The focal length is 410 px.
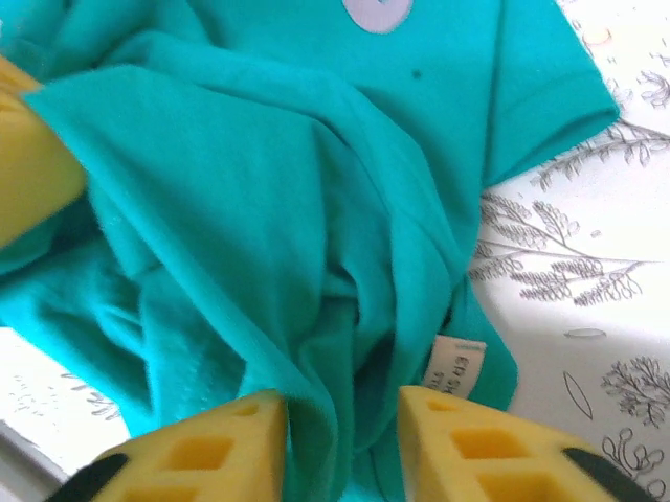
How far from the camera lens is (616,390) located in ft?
0.392

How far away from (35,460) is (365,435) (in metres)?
0.173

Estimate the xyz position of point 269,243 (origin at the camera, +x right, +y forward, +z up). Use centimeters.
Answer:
(-1.7, 9.9, 0.2)

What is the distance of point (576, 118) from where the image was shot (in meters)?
0.133

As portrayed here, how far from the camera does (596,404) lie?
0.120 m

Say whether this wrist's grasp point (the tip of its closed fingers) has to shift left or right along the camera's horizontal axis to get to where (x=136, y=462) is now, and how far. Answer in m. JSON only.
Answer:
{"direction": "left", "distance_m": 0.032}

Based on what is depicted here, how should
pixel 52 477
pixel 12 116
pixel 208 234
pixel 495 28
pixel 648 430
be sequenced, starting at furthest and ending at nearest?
pixel 52 477
pixel 495 28
pixel 648 430
pixel 208 234
pixel 12 116

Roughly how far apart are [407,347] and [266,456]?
52 mm

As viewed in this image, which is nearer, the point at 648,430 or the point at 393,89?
the point at 648,430

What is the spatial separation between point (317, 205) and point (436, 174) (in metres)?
0.047

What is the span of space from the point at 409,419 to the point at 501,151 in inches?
3.88

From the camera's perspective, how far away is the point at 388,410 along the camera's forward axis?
0.364ft

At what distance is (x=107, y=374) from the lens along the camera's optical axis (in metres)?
0.130

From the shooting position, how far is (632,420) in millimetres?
116

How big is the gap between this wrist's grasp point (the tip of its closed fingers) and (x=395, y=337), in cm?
2.8

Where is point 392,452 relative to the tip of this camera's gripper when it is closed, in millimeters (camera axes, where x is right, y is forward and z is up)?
(15, 26, -23)

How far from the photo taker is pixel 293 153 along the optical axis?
108mm

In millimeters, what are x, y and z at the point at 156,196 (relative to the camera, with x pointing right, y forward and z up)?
(-37, 84, 11)

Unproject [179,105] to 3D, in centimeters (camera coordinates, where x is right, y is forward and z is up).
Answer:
(-3.7, 9.4, 3.4)

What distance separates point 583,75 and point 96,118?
14.2 cm

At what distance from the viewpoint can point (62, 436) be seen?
0.186 metres

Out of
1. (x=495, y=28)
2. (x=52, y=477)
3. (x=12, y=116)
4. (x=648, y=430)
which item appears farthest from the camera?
(x=52, y=477)

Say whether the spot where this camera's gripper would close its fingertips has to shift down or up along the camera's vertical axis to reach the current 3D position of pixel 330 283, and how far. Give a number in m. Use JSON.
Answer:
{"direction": "up", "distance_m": 0.027}

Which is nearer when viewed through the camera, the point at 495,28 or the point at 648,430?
the point at 648,430

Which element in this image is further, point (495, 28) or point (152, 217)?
point (495, 28)

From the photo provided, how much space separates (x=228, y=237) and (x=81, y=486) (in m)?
0.052

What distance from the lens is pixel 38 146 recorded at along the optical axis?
7.1 centimetres
